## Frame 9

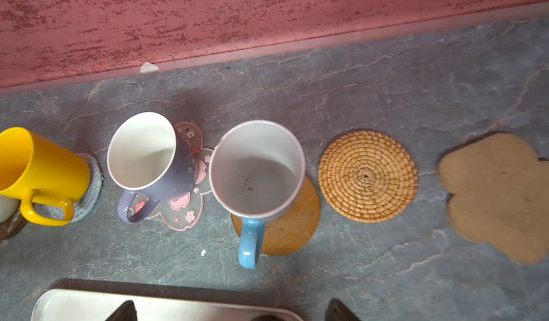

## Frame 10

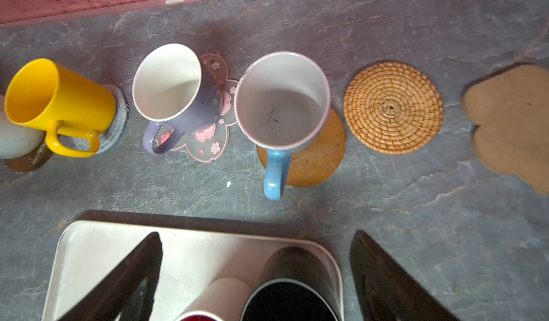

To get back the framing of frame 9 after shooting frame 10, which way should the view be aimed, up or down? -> up
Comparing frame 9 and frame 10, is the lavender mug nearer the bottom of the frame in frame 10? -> no
